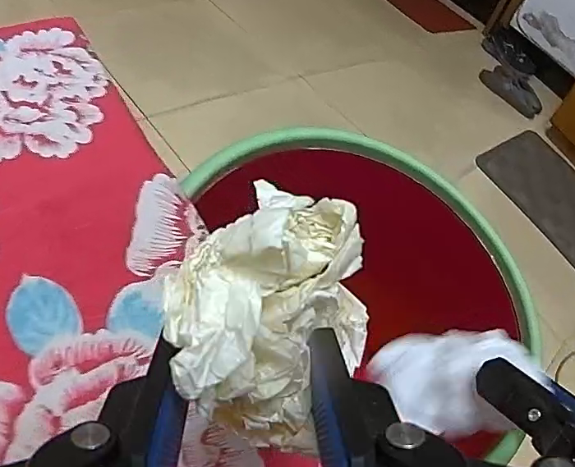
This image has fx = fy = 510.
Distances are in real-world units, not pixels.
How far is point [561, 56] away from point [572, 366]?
~61.4 in
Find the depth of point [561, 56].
~76.9 in
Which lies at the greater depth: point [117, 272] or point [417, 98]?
Point [417, 98]
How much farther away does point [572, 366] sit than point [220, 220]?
~27.4 in
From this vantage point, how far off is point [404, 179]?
~13.7 in
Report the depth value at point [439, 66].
~68.4 in
